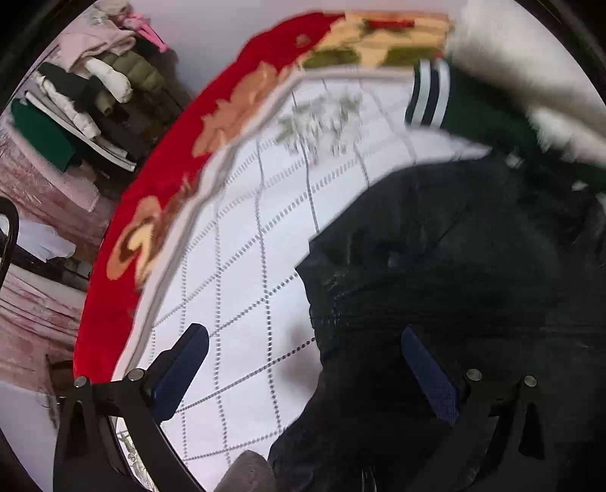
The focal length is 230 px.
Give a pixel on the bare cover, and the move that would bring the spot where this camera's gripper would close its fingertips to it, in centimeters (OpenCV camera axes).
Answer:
[242,265], offset (-6.9, -2.7, 11.8)

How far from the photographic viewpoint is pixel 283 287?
0.225m

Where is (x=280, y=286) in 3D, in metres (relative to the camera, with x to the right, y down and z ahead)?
(-0.026, 0.028, 0.226)

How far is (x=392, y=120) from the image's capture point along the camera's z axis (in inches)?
10.23

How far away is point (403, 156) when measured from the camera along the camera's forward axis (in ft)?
0.772

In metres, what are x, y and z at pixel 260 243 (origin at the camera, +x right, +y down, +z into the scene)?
(-0.050, -0.016, 0.251)

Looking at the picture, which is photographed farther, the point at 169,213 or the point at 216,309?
the point at 169,213

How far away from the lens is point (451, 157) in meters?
0.214

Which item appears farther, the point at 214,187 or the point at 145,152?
the point at 145,152

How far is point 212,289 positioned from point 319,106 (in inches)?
12.16

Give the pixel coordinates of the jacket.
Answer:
(473, 273)

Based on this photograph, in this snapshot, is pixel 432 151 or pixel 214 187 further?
pixel 214 187

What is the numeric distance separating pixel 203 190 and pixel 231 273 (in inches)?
6.11

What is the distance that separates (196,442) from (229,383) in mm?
103

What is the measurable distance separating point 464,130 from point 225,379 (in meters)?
0.381

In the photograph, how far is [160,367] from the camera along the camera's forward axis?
0.220 ft

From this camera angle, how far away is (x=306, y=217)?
24.5 cm

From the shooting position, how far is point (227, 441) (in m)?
0.178

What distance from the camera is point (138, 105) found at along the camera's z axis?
898 millimetres
